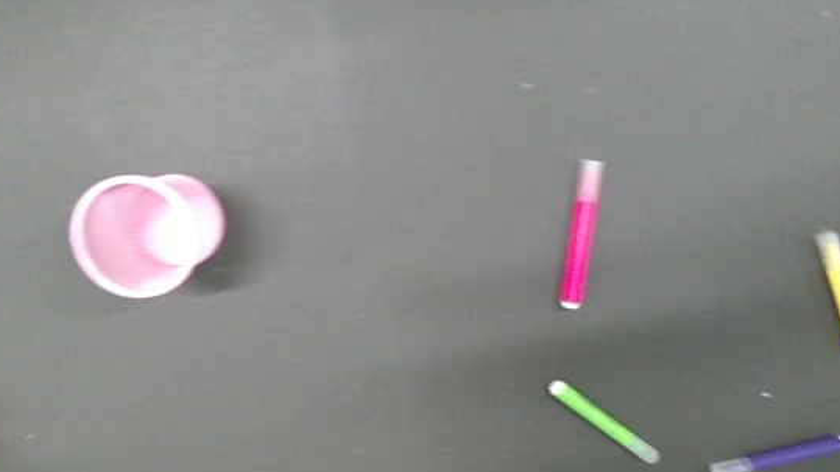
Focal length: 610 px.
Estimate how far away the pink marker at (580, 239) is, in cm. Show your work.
True span ≈ 13.2 cm
Endpoints: (570, 309), (592, 161)
Span in pixels = √((592 - 570)² + (309 - 161)²) = 150 px
Depth = focal length × true span / span in pixels = 610 × 13.2 / 150 = 53.7 cm
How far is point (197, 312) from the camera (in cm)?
55.5
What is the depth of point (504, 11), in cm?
49.4
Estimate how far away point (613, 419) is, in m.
0.590
